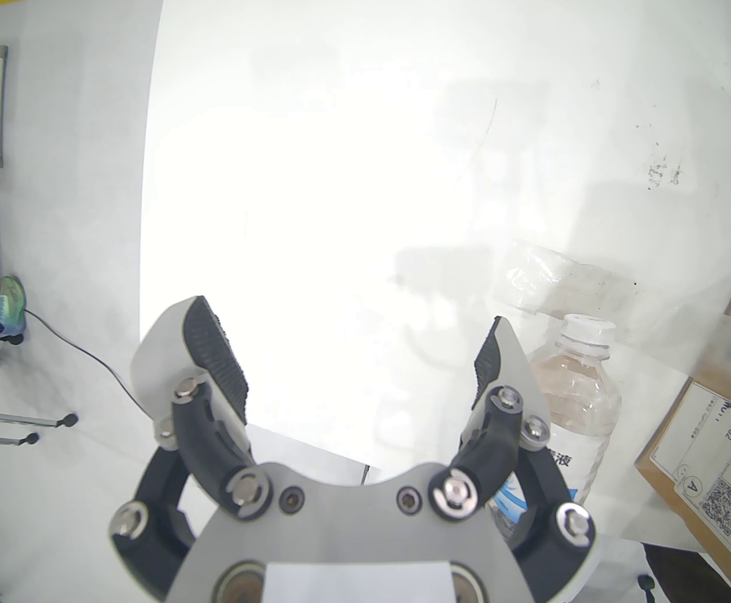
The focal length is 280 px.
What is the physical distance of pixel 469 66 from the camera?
0.18 m

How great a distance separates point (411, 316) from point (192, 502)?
1.58 metres

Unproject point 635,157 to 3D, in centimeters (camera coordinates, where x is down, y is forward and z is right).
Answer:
(-9.9, 18.3, 18.7)

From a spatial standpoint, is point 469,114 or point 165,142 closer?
point 469,114

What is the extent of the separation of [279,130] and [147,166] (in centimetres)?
13.5

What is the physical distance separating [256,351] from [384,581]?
24.8 centimetres

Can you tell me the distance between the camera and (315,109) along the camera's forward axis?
206 millimetres

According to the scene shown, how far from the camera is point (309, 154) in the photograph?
0.702ft

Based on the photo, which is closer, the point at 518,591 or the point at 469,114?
the point at 518,591

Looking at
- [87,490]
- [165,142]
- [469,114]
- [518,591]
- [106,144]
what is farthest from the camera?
[87,490]

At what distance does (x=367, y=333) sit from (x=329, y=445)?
0.435ft

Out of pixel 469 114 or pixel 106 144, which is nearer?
pixel 469 114

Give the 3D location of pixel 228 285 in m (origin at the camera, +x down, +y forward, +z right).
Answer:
(-0.015, 0.252, -0.128)

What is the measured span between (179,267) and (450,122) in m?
0.27

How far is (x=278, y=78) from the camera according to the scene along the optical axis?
0.667 feet

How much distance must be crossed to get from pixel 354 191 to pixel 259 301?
13.0 centimetres

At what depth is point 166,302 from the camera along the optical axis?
0.27m

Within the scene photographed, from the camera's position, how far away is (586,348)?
6.84 inches

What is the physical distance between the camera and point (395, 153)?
0.20m

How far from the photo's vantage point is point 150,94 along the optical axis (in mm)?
219

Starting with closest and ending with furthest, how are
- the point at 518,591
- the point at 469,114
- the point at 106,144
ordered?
the point at 518,591 < the point at 469,114 < the point at 106,144

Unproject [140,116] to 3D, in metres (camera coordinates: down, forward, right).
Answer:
(-0.628, 0.848, -0.757)

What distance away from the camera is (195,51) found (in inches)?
8.11
